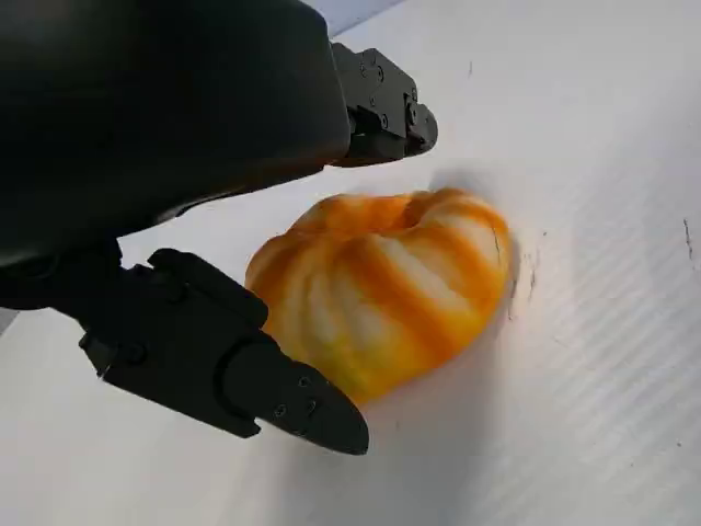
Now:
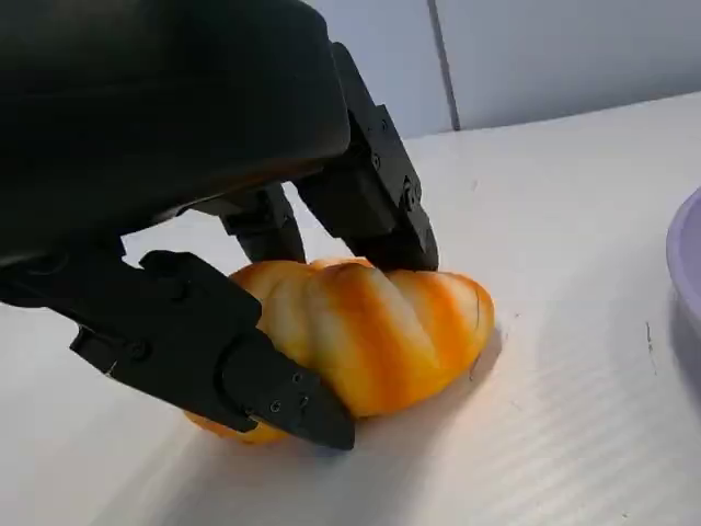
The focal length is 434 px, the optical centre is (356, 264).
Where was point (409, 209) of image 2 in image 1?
moved
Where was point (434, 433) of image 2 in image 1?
[483, 382]
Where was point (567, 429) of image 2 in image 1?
[613, 360]
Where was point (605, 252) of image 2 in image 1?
[630, 135]
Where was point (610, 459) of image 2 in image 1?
[659, 387]
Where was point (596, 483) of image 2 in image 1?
[647, 415]
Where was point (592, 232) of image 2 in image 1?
[613, 110]
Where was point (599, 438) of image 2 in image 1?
[646, 366]
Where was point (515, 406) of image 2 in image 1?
[557, 341]
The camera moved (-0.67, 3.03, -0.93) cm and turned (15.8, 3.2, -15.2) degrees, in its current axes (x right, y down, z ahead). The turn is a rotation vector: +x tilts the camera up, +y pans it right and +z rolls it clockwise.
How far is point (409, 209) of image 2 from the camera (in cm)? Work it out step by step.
Same point in image 1: it moved, so can't triangulate
Estimated depth: about 14.0 cm
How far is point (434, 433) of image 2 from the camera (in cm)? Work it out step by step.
Same point in image 1: (483, 382)
Lens distortion: small
Without the rotation = (483, 382) rotated by (-15.8, -3.2, 15.2) degrees = (416, 552)
Disparity in y = 552 - 433 = 119 px
Pixels from centre = 552 - 264 = 288 px
Depth = (focal length * move down - pixels from centre * move ahead) / disparity = (434 * 3.03 - 288 * (-0.93)) / 119 = (1315.02 - (-267.84)) / 119 = 1582.86 / 119 = 13.3 cm
